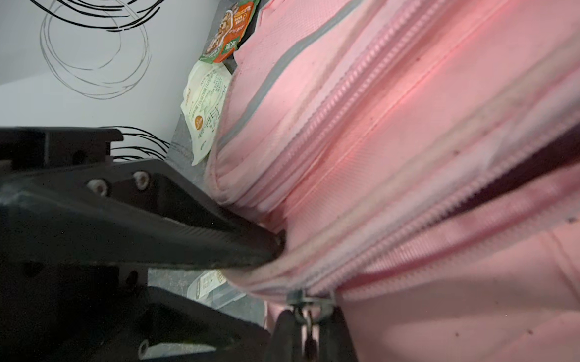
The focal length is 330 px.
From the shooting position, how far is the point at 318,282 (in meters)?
0.09

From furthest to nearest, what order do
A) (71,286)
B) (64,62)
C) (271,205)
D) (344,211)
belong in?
(64,62)
(71,286)
(271,205)
(344,211)

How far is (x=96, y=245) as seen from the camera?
10.3cm

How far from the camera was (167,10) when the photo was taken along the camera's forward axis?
744 mm

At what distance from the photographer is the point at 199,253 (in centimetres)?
10.6

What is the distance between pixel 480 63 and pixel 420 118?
16mm

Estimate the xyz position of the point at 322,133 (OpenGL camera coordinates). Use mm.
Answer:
(9, 12, -89)

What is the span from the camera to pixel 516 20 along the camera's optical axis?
58 mm

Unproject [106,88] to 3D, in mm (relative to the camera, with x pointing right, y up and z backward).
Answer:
(-376, 182, -688)

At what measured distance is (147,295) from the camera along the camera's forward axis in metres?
0.16

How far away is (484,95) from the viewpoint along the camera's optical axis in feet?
0.20

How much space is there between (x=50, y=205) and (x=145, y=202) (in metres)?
0.04

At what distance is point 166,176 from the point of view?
13.7 centimetres

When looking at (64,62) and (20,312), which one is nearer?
(20,312)

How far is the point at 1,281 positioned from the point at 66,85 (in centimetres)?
67.4

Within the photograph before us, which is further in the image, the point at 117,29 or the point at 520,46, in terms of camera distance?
the point at 117,29

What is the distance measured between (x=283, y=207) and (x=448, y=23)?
0.07 metres

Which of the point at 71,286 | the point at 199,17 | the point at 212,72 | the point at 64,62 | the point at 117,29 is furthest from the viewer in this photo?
the point at 199,17

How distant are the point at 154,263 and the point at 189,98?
0.58 meters

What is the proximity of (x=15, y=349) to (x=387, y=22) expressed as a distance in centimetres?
13.7

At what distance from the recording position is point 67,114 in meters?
0.65

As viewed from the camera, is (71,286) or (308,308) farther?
(71,286)

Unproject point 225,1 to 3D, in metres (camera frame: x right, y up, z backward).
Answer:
(-0.146, 0.380, -0.714)
